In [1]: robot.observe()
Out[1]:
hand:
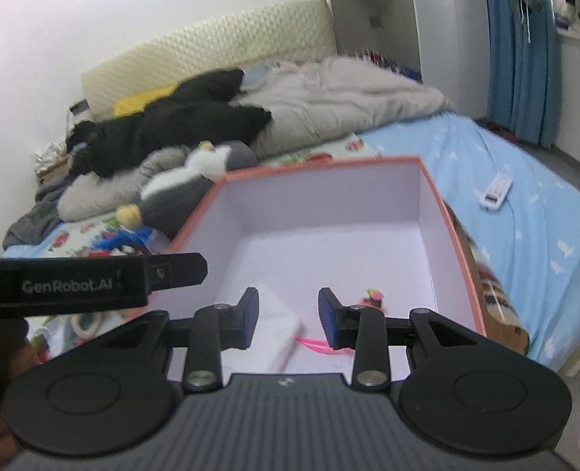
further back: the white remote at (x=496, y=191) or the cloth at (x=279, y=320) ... the white remote
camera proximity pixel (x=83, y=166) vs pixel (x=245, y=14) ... pixel (x=83, y=166)
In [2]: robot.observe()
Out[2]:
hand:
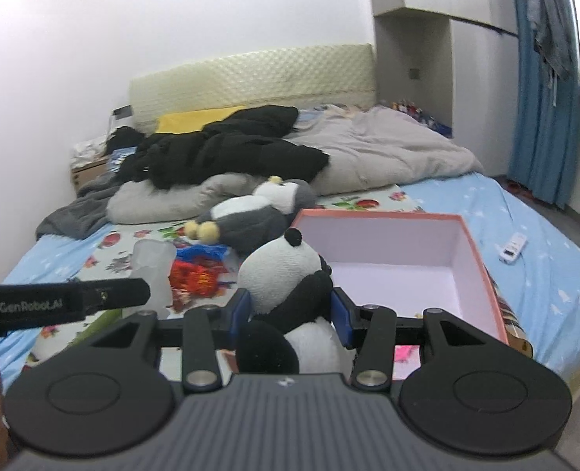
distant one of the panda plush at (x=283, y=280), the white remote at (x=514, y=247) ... the white remote
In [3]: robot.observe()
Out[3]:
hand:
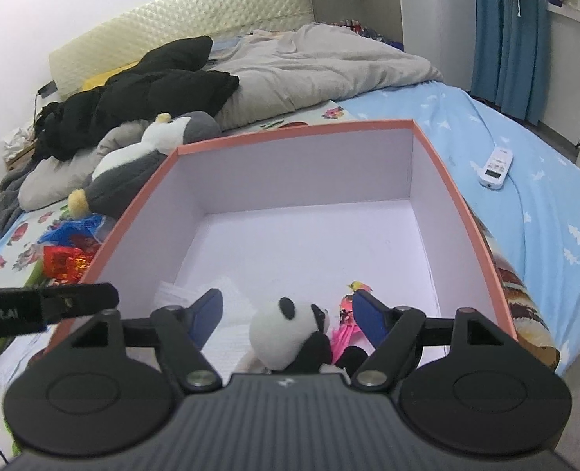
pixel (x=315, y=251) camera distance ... 34cm
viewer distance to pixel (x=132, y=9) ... 123cm
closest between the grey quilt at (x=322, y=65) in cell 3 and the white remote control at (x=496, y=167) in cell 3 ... the white remote control
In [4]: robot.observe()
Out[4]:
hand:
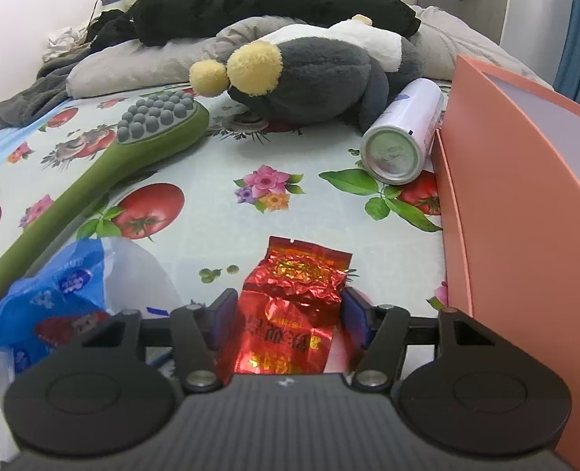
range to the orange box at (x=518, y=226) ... 10cm
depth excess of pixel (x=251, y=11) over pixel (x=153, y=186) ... 16cm
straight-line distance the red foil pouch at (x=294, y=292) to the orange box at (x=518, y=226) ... 11cm
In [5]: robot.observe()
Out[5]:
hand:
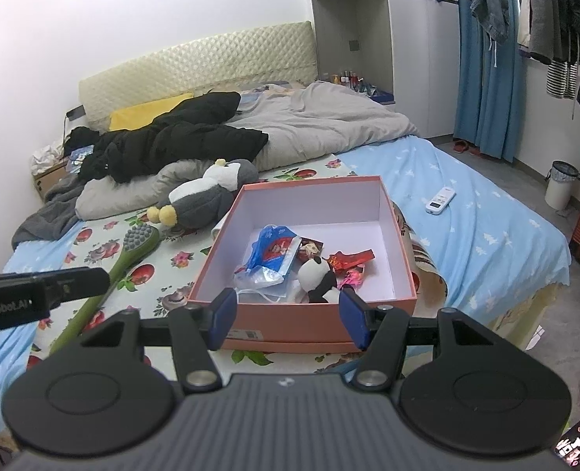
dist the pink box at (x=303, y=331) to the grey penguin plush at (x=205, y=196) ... 44cm
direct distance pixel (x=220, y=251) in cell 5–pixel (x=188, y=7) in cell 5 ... 208cm
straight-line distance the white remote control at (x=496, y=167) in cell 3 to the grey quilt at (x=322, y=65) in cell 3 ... 54cm
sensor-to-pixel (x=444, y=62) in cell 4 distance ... 45cm
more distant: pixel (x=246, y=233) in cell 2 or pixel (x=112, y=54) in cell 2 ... pixel (x=112, y=54) in cell 2
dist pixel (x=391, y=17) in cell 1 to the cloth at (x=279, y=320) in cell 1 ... 215cm
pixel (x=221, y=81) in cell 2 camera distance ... 181cm
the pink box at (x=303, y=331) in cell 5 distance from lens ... 39cm
